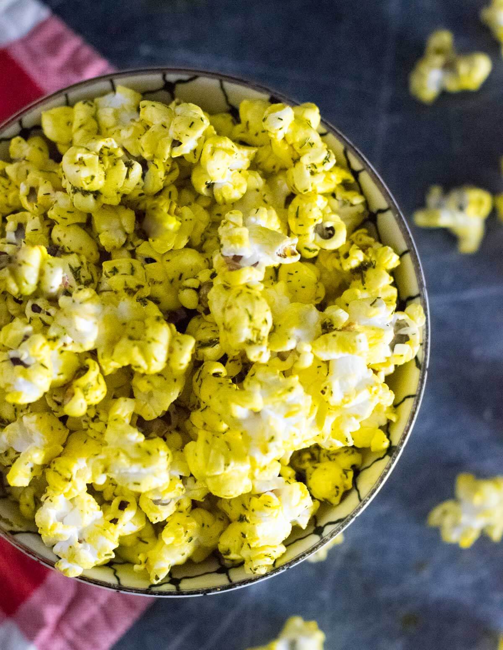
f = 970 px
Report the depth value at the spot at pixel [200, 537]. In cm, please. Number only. 27.5
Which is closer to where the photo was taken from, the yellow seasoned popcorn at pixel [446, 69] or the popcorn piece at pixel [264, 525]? popcorn piece
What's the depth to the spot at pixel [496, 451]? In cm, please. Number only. 36.6
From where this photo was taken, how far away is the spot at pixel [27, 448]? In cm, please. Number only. 26.1
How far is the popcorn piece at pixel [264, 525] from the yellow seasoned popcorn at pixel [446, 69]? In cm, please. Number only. 19.3
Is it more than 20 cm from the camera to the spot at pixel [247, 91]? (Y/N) Y.
